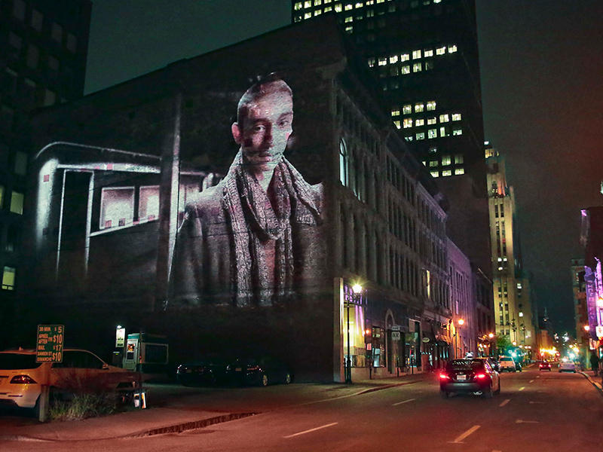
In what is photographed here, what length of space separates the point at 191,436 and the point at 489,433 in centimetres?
681

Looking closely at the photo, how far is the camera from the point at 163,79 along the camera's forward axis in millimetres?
47469

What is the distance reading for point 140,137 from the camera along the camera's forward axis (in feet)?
156

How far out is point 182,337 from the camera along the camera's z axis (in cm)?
4116

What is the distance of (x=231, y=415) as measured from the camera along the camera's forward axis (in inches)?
683

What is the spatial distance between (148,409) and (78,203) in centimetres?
3514

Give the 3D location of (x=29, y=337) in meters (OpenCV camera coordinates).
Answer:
(-22.69, 9.26, 48.91)

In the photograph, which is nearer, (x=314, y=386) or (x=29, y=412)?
(x=29, y=412)

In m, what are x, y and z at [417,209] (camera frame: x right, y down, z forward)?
(12.40, -1.82, 62.97)

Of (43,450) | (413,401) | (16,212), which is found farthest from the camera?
(16,212)

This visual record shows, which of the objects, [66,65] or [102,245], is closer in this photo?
[102,245]

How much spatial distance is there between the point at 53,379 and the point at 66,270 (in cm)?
3428

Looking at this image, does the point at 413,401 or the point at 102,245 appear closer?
the point at 413,401

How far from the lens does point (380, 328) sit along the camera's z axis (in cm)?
4622

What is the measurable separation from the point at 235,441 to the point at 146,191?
35.7 meters

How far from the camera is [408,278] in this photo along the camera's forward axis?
57.2 meters

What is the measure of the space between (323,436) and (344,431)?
3.41ft

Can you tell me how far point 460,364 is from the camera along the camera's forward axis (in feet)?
78.6

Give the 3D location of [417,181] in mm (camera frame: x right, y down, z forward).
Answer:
(12714, -4897, 64125)

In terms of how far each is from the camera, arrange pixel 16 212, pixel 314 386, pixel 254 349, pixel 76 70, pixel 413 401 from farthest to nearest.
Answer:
pixel 76 70 > pixel 16 212 > pixel 254 349 > pixel 314 386 > pixel 413 401

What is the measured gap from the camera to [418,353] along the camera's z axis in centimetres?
5791

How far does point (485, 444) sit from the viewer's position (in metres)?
11.7

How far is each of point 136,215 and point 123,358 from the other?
45.6 feet
